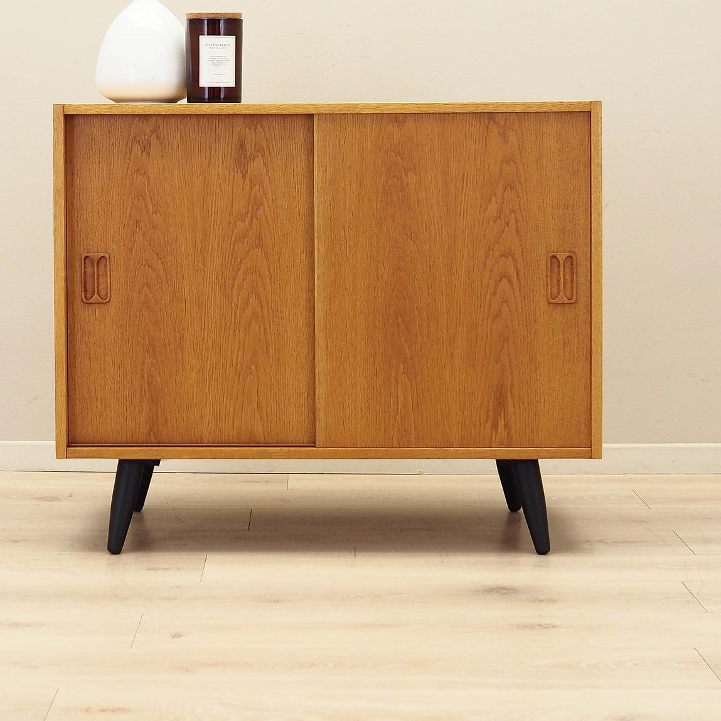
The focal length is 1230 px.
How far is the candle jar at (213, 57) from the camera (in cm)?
197.9
